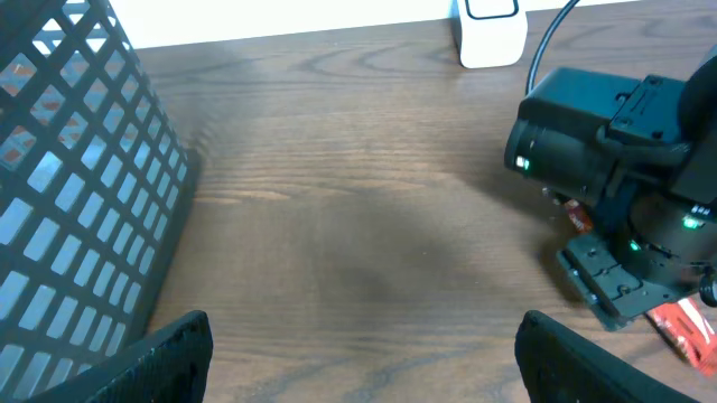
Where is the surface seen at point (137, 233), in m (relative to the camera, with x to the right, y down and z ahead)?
(-0.199, 0.028, 0.320)

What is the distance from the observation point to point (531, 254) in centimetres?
37.1

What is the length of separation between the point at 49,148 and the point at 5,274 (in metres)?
0.079

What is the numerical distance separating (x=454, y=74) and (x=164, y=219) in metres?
0.425

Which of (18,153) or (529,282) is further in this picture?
(529,282)

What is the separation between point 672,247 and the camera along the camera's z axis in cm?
20.4

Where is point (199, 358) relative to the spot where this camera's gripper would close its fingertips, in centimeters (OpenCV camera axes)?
(-4.2, 0.8, 0.0)

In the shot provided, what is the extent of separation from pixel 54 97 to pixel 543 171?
1.024ft

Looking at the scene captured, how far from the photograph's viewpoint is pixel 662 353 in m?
0.313

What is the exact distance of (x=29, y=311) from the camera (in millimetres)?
220

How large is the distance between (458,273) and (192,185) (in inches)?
12.74

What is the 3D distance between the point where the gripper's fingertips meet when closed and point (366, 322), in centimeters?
26.6

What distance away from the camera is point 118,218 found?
293mm

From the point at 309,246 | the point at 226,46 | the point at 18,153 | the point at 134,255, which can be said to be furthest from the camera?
the point at 226,46

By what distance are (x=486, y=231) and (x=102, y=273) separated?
13.93 inches

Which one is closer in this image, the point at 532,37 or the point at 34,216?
the point at 34,216

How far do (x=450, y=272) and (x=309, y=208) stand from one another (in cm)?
17.2

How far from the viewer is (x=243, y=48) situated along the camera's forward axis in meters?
0.606

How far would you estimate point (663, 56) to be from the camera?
516mm

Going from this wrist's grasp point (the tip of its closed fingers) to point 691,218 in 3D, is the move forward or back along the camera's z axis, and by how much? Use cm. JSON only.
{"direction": "forward", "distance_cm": 8.3}

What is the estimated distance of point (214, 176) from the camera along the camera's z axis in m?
0.460

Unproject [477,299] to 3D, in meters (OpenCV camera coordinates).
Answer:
(0.112, 0.095, 0.352)

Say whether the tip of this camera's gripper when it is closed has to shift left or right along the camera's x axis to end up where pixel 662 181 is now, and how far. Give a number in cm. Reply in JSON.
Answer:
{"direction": "right", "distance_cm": 15.0}

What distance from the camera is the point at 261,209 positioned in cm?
42.7

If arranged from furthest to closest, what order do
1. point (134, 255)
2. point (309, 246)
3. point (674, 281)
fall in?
point (309, 246) → point (134, 255) → point (674, 281)

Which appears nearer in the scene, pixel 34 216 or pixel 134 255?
pixel 34 216

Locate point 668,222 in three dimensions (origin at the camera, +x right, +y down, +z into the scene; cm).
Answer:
(16.2, 1.1, 19.0)
